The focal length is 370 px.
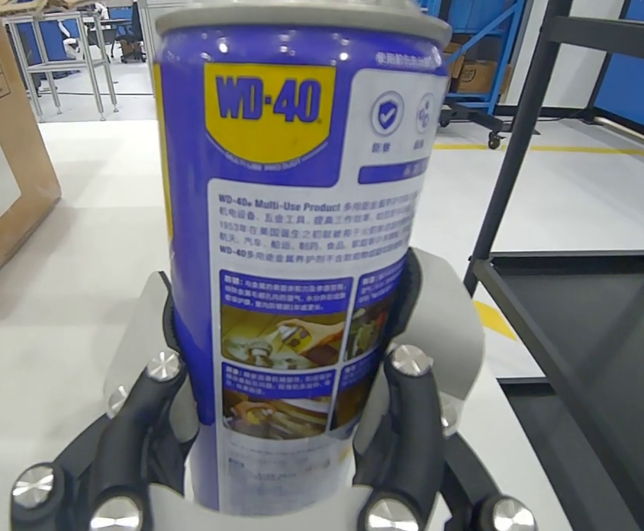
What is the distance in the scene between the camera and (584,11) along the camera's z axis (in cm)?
274.7

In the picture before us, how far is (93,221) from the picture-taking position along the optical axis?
302 millimetres

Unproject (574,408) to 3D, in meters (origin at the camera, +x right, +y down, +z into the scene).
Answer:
(0.301, 0.172, 0.460)

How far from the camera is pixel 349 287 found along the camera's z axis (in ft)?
0.258

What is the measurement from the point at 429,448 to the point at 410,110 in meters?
0.064

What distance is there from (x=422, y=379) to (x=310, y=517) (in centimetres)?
3.7

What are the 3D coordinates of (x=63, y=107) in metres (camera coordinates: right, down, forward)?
(-2.515, -1.543, 3.204)

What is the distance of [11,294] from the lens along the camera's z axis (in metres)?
0.221

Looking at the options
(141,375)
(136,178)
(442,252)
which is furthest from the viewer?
(442,252)

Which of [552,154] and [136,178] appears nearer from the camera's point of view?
[136,178]

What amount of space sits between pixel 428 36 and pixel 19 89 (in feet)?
1.151

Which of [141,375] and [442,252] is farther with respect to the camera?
[442,252]

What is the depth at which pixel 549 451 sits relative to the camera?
0.804 meters

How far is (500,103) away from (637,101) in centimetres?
94.1

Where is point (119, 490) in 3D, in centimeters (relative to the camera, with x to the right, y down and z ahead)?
(-3.5, 3.9, 5.6)

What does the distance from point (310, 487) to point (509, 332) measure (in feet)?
4.049

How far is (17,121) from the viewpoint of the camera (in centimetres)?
26.4

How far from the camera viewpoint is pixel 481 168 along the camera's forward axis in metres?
2.267

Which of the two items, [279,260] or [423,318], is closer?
[279,260]

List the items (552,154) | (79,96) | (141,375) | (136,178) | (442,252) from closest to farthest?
1. (141,375)
2. (136,178)
3. (442,252)
4. (552,154)
5. (79,96)

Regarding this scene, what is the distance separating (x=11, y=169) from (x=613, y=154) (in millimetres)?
3282

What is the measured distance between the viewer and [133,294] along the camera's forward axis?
233 millimetres

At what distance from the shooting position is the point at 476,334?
0.299ft
